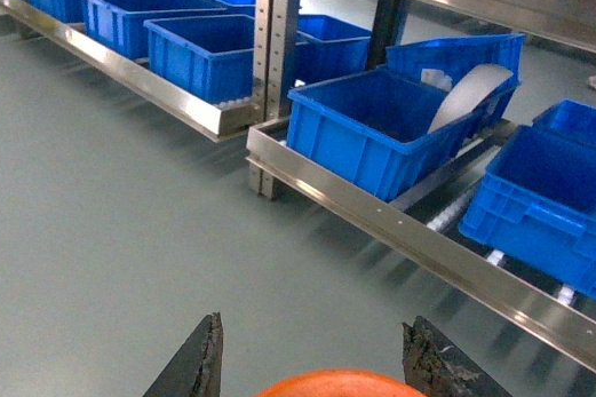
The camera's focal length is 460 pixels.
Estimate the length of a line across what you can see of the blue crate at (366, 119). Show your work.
Actual size ≈ 44.0 cm
Edge pixels: (307, 86), (443, 163)
Apparent size = sqrt((443 - 307)^2 + (163 - 86)^2) = 156 px
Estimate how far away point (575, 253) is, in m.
0.920
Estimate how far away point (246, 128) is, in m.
1.473
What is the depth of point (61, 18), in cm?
191.5
